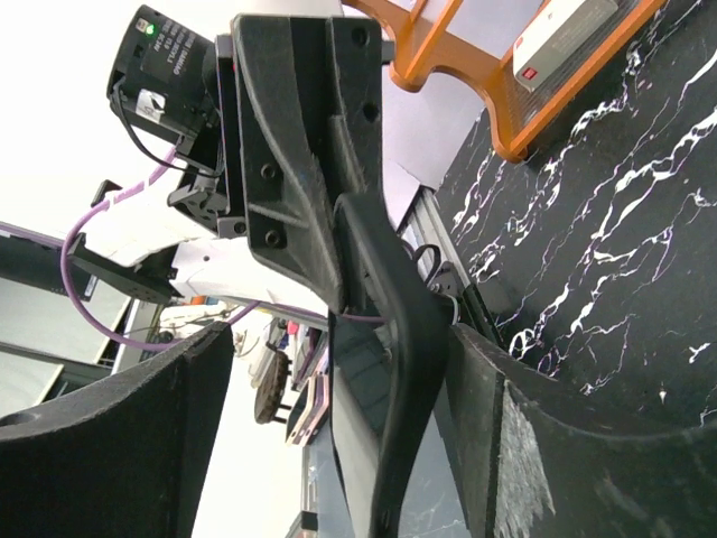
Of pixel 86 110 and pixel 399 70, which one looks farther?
pixel 86 110

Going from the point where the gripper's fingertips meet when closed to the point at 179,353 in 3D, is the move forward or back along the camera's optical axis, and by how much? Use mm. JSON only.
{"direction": "back", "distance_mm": 38}

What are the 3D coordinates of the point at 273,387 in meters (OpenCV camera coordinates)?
(-0.243, 0.340, 1.395)

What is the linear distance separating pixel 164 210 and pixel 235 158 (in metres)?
0.212

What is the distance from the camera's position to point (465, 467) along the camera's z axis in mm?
117

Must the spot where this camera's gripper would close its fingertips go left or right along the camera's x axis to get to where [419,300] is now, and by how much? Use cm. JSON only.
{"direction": "right", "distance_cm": 2.2}

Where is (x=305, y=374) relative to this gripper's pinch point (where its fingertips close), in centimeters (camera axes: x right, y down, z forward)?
(-10.9, 21.3, 91.3)

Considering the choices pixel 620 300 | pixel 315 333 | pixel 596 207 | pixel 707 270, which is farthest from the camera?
pixel 315 333

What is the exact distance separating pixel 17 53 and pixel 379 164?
0.702 m

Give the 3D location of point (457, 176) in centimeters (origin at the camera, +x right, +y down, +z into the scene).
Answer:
(14.6, -13.6, 71.7)

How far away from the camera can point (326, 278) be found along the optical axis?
17.0 cm

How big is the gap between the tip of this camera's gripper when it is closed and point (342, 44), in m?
0.120

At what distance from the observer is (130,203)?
435 mm

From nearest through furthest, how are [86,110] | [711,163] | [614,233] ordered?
1. [711,163]
2. [614,233]
3. [86,110]

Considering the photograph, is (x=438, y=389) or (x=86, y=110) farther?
(x=86, y=110)

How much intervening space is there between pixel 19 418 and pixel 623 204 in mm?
418

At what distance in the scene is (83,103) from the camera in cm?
68.9

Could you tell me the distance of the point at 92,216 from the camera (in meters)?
0.474

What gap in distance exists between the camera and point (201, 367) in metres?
0.117

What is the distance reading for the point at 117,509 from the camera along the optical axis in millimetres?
76

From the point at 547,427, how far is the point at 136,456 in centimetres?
6.7

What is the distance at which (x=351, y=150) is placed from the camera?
0.185 metres

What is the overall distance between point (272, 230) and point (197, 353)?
105 millimetres

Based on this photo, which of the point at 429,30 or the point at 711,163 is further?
the point at 429,30

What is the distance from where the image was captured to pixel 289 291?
52.5 centimetres

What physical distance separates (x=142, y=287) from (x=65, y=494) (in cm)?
49.0

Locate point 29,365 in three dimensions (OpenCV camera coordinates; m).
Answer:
(-1.867, 0.550, 2.738)
